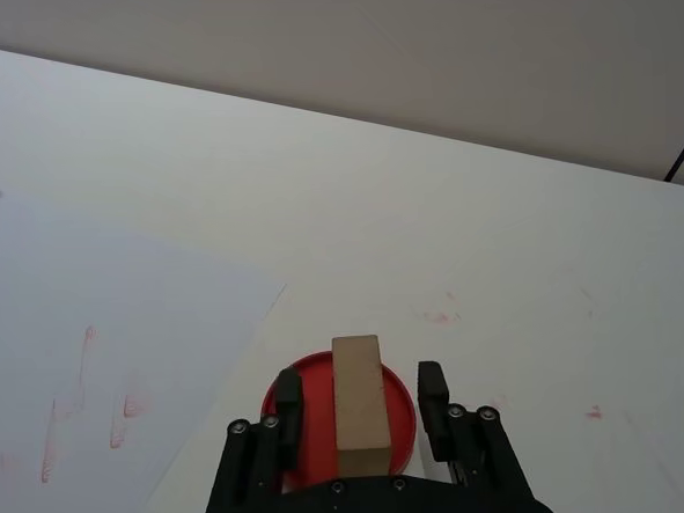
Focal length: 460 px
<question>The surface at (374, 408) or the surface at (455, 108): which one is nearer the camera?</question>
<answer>The surface at (374, 408)</answer>
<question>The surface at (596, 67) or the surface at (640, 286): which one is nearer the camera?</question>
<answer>The surface at (640, 286)</answer>
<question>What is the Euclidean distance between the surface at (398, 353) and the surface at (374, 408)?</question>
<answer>8.8 cm</answer>
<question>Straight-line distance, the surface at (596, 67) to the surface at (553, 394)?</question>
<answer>23.2 cm</answer>
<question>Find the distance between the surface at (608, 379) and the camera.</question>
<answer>22.6 cm</answer>
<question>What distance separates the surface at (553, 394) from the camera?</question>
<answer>22.0 cm</answer>
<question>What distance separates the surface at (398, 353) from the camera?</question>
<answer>23.2 cm</answer>
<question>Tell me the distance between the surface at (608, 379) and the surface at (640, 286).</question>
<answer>7.5 cm</answer>
